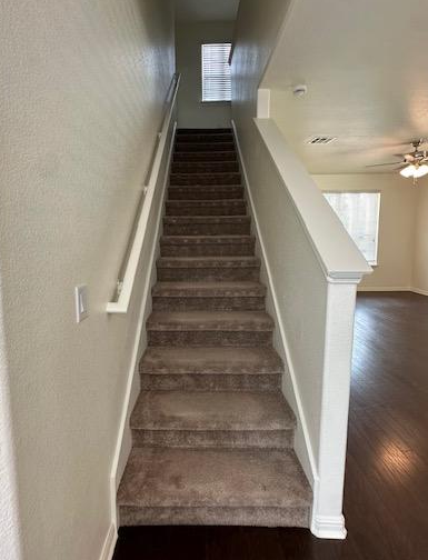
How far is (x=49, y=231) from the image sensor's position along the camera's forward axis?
0.82 m

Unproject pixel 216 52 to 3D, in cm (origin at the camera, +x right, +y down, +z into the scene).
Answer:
(3, -405, 557)

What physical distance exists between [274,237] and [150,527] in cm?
175

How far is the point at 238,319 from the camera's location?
7.43 feet

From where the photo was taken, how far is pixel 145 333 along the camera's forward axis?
2.13 metres

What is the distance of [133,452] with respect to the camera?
171 cm

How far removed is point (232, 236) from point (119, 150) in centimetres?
161

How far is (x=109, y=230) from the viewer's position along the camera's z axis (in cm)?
135

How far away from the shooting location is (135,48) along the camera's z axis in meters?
1.79

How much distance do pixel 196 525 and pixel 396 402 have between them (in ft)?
6.09

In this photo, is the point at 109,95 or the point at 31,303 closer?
the point at 31,303

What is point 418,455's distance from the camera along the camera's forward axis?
2092 millimetres

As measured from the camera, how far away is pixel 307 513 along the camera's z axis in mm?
1548

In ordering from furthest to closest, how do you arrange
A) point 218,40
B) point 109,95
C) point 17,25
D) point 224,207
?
1. point 218,40
2. point 224,207
3. point 109,95
4. point 17,25

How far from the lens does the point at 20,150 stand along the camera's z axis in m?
0.68

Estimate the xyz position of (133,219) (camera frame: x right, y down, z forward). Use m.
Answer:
(-0.46, -0.35, 1.80)

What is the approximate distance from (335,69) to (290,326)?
196 cm

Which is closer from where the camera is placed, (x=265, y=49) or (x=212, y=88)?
(x=265, y=49)

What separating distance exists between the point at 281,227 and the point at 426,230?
6138 millimetres

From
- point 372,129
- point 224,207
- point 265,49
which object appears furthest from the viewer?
point 372,129

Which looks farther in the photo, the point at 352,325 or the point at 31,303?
the point at 352,325

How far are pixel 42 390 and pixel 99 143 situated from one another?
35.1 inches

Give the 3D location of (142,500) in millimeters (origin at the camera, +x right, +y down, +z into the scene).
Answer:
(-317, 961, 1476)
